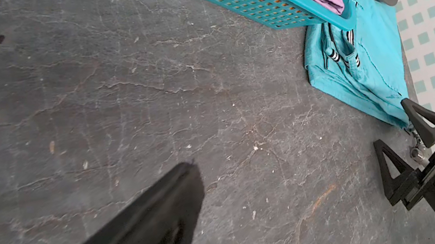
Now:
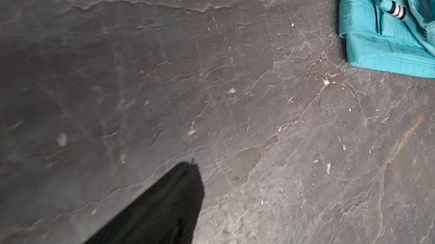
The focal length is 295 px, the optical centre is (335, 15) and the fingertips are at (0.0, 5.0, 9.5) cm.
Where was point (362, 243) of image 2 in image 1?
out of view
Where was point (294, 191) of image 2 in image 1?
[226, 228]
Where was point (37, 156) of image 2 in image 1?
[71, 173]
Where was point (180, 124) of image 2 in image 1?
[153, 165]
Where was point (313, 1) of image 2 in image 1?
[249, 89]
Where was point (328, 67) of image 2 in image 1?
[257, 137]
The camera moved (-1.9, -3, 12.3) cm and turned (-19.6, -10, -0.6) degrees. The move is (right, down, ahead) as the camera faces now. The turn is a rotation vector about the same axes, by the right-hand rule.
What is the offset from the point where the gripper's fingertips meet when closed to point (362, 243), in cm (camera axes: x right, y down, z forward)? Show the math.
Match in image 1: out of view, so can't triangulate
Depth by eye ≈ 21.6 cm
Right of the camera ≈ 2.0 cm
Down from the camera ≈ 15.6 cm
Offset = (right, down, depth) - fingertips = (2.0, 15.6, 21.6) - (0.0, 5.0, 9.5) = (2.0, 10.6, 12.1) cm
If I closed now, would that point be between the fingertips? no
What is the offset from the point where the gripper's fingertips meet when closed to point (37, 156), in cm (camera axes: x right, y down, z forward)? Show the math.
Match in image 1: (71, 173)
Lens distortion: small
With the camera's turn undone = (71, 173) rotated by (19.6, 10, 0.6) degrees = (171, 47)
Shift in x = 171 - 37 = 134 px
Pixels from centre = 171 - 335 = -164 px
Depth = (focal length * move right - pixels from centre * move ahead) / shift = (295 * (-1.9) - (-164) * 12.3) / 134 = (-560.5 - (-2017.2)) / 134 = 1456.7 / 134 = 10.9 cm
Right of the camera ≈ -11.1 cm
Down from the camera ≈ 4.9 cm
Offset = (right, down, depth) - fingertips = (-11.1, 4.9, 10.9) - (0.0, 5.0, 9.5) = (-11.1, -0.1, 1.4) cm
If I closed now, would that point be between the fingertips? no
